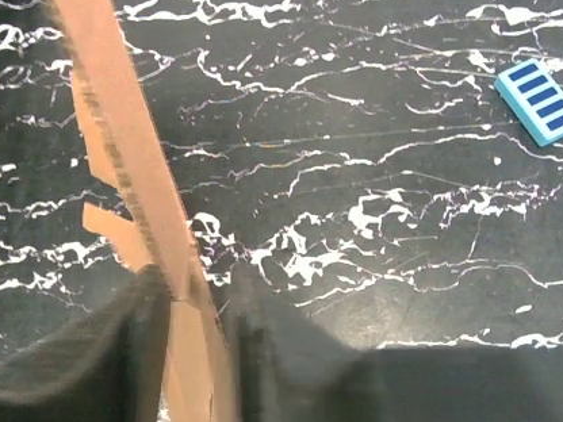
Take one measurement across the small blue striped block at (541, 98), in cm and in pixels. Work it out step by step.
Real size: about 3.3 cm
Edge pixels: (518, 116), (558, 86)
Size in pixels = sqrt((558 - 518)^2 + (116 - 86)^2) = 50 px
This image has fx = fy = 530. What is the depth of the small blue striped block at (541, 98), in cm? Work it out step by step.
Distance from the camera = focal length * real size / size in pixels = 530 * 3.3 / 50 = 35.0 cm
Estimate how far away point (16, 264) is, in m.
0.409
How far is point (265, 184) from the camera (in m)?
0.393
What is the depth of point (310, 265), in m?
0.368
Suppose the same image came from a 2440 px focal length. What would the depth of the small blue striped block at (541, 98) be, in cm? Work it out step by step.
Distance from the camera = focal length * real size / size in pixels = 2440 * 3.3 / 50 = 161.0 cm
